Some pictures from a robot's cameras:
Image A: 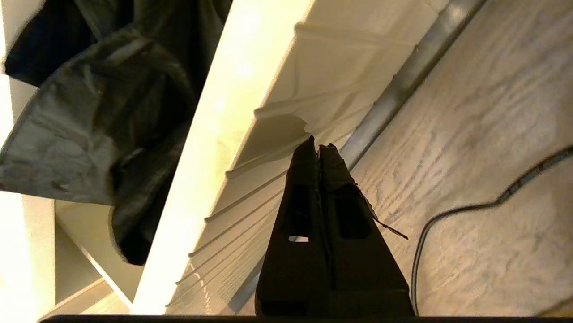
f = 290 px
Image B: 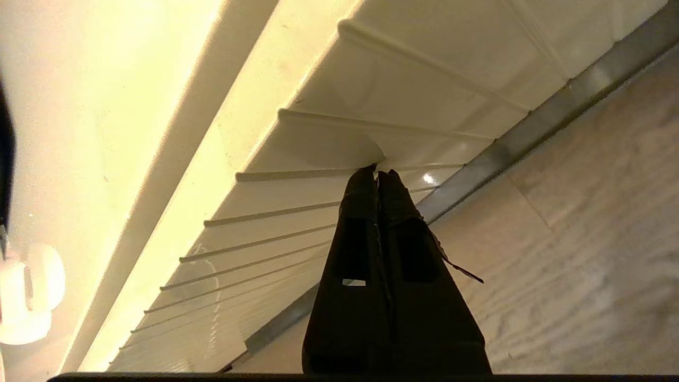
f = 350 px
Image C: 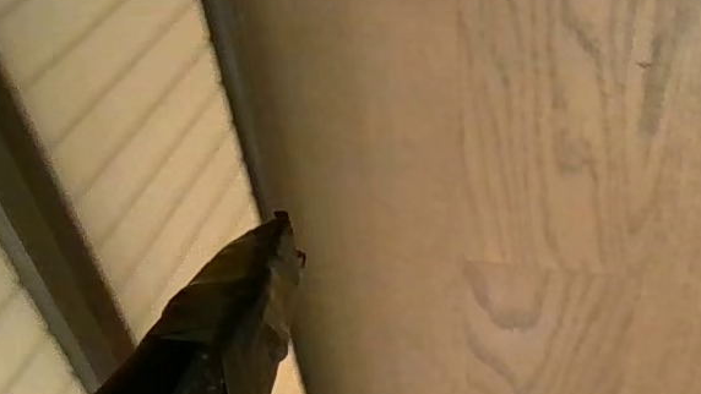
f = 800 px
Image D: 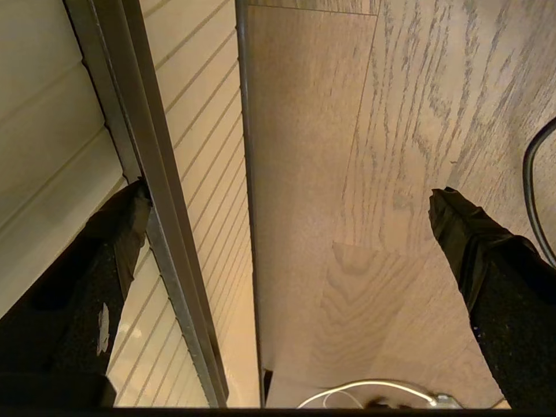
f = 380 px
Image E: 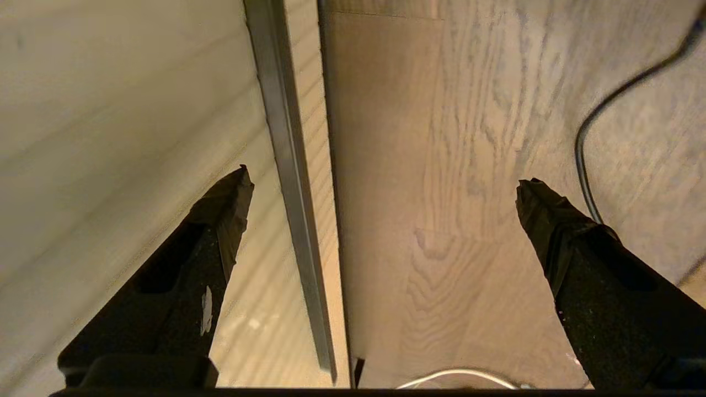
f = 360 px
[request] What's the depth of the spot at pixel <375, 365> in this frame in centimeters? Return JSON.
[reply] {"estimate_cm": 91.5}
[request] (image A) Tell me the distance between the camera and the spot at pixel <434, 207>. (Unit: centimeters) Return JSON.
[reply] {"estimate_cm": 45.5}
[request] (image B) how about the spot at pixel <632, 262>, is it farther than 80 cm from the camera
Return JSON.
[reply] {"estimate": false}
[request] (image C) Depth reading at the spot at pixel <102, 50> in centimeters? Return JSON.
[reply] {"estimate_cm": 30.6}
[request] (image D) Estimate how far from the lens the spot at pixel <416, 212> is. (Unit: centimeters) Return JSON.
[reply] {"estimate_cm": 46.6}
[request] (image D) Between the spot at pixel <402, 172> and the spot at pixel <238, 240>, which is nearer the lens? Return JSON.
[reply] {"estimate": "spot at pixel <238, 240>"}
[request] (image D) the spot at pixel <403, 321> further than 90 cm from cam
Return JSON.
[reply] {"estimate": false}
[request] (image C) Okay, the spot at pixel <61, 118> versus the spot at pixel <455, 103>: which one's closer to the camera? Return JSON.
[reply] {"estimate": "spot at pixel <61, 118>"}
